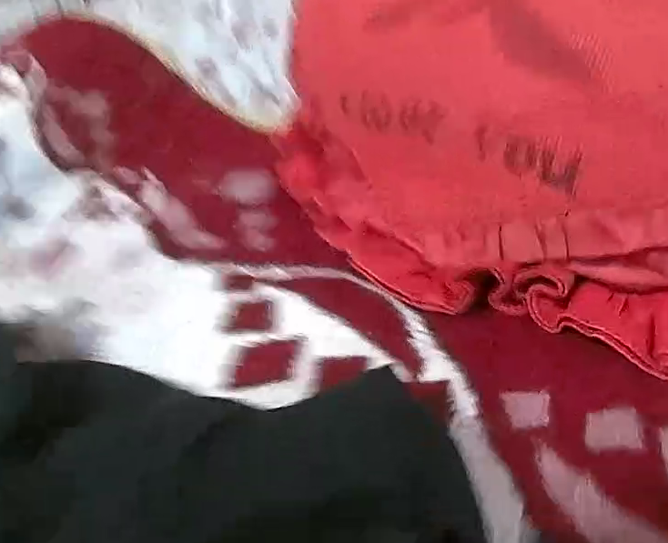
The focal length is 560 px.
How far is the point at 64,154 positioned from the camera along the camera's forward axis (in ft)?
1.487

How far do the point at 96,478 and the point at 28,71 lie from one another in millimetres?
502

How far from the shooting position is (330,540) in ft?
0.412

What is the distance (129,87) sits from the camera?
18.77 inches

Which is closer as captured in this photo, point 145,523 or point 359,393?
point 145,523

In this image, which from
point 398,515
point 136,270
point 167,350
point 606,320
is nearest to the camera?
point 398,515

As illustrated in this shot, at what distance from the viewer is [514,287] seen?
0.696 feet

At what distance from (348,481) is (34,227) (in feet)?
1.232

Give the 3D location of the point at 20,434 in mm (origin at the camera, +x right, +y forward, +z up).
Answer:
(-109, 163, -46)

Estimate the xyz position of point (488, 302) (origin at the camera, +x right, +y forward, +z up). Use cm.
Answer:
(6.1, 21.8, -1.2)

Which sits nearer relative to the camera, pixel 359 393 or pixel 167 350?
pixel 359 393

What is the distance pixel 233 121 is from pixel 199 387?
299 mm

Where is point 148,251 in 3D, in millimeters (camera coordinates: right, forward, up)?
(-101, 294, 14)

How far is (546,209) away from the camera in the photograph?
0.204m

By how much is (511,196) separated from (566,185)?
0.077 feet

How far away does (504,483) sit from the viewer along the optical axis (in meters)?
0.154

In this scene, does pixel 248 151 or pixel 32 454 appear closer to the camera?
pixel 32 454

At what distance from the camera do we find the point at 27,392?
0.173 metres

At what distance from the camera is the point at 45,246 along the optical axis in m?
0.366

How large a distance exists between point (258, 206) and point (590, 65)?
0.189m

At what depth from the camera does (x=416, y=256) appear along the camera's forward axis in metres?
0.244

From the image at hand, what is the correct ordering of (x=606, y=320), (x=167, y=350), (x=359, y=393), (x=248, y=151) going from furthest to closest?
(x=248, y=151)
(x=167, y=350)
(x=606, y=320)
(x=359, y=393)

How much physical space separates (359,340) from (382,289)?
0.103ft
